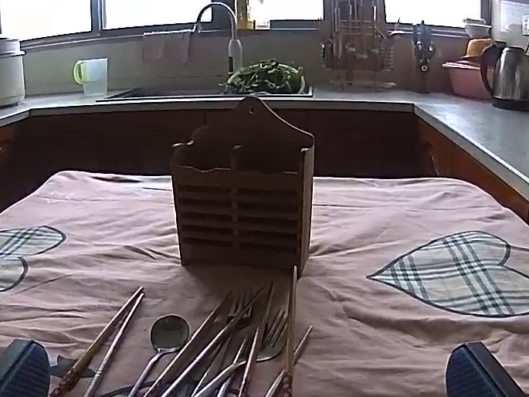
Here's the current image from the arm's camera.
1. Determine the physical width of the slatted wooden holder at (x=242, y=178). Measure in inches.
5.9 in
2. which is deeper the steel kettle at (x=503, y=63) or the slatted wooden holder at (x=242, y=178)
the steel kettle
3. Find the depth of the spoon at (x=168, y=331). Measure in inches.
15.6 in
